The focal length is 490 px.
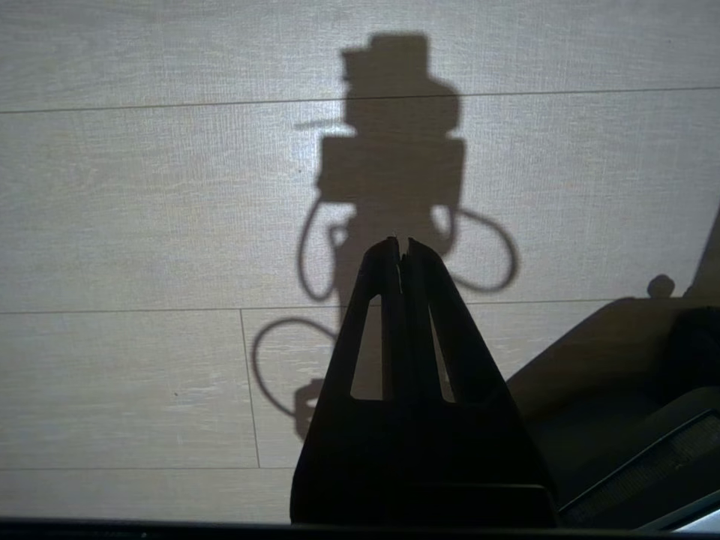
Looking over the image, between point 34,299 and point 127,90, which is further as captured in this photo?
point 34,299

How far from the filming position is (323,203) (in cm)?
45.8

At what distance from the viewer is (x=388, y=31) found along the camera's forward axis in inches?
16.34

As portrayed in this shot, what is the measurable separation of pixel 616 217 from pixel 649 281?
76 mm

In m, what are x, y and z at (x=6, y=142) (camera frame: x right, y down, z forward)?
(-0.327, -0.118, 0.449)

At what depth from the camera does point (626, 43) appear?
41.4cm

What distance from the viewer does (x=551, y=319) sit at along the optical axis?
19.23 inches

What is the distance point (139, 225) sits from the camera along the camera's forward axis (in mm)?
468

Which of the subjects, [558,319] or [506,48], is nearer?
[506,48]

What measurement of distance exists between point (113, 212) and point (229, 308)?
14.3 cm

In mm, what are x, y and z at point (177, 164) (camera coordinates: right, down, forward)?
(-168, -97, 450)

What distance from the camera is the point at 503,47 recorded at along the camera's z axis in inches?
16.42

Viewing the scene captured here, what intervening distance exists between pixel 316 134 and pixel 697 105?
335 millimetres

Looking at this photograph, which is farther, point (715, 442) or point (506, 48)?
point (506, 48)

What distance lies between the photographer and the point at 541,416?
0.512m

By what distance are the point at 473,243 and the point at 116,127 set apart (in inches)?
13.61

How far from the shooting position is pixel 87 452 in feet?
1.808

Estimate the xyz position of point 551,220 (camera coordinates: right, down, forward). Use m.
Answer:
(0.180, -0.046, 0.460)

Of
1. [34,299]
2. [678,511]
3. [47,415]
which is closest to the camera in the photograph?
[678,511]

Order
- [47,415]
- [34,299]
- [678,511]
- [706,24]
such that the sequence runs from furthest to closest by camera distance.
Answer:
[47,415], [34,299], [706,24], [678,511]

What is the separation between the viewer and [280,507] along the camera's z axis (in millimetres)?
564

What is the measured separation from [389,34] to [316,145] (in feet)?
0.367

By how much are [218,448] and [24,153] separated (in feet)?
1.169
